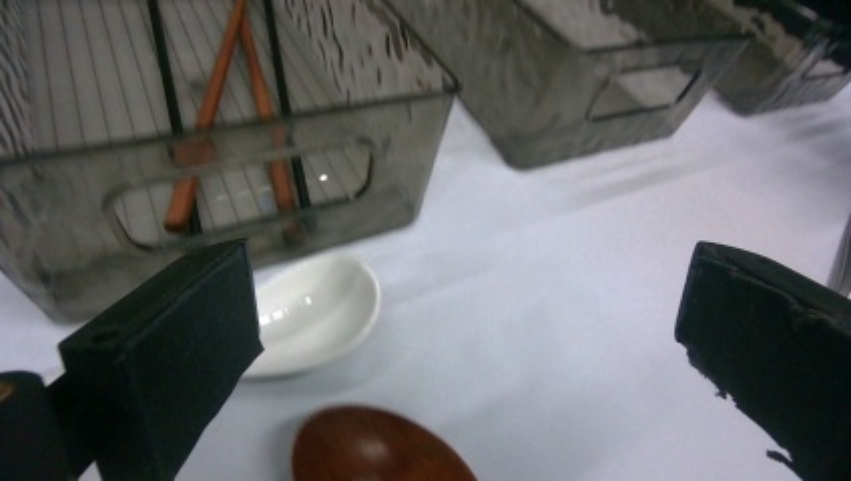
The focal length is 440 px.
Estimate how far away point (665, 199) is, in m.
0.268
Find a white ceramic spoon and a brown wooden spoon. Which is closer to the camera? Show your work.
White ceramic spoon: at (314, 311), depth ≈ 16.3 cm
Brown wooden spoon: at (378, 449), depth ≈ 13.4 cm
Depths: 13.4 < 16.3
Answer: brown wooden spoon
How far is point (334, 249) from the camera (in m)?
0.194
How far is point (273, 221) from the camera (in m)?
0.160
